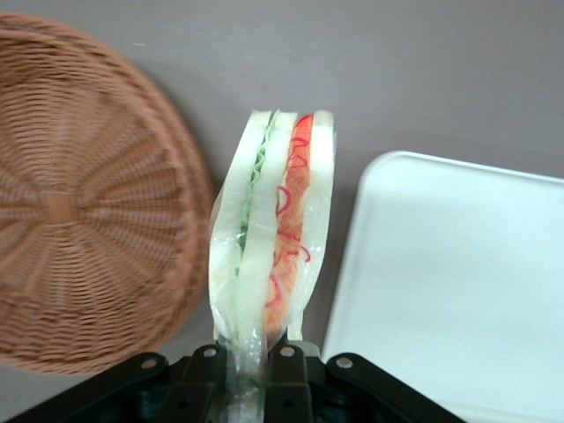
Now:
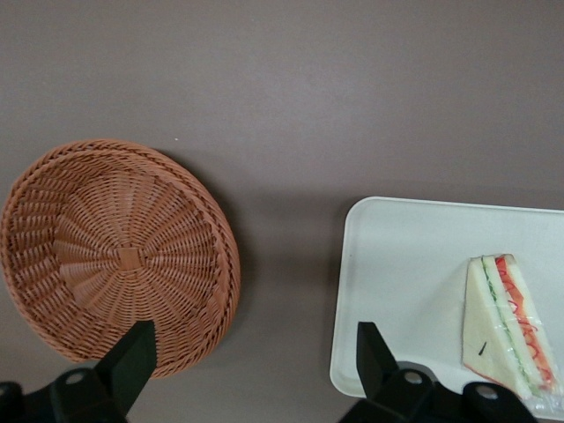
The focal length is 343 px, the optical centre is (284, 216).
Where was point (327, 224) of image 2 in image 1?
[335, 184]
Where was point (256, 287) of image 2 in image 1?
hidden
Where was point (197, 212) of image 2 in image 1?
[160, 151]
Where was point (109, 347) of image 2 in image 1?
[22, 328]
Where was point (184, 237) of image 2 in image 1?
[138, 184]
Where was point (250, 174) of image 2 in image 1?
[239, 105]
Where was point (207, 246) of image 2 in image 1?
[170, 200]
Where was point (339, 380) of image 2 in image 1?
hidden
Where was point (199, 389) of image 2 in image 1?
hidden
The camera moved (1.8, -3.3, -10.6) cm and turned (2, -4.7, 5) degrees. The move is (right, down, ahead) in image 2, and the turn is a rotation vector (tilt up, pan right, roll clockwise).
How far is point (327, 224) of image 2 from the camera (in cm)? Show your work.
Match in image 1: (335, 184)
Lens distortion: small
With the camera's turn undone = (335, 184) rotated by (-2, 4.7, -5) degrees = (361, 190)
Shift in x = 361 − 327 = 34 px
Pixels from centre = 361 − 284 = 77 px
Depth = (focal length × move right − pixels from centre × move ahead) / shift = (343 × 1.8 − 77 × (-10.6)) / 34 = (617.4 − (-816.2)) / 34 = 1433.6 / 34 = 42.2 cm
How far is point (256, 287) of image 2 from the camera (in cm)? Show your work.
Match in image 1: hidden, so can't triangulate
Estimated depth ≈ 43.8 cm
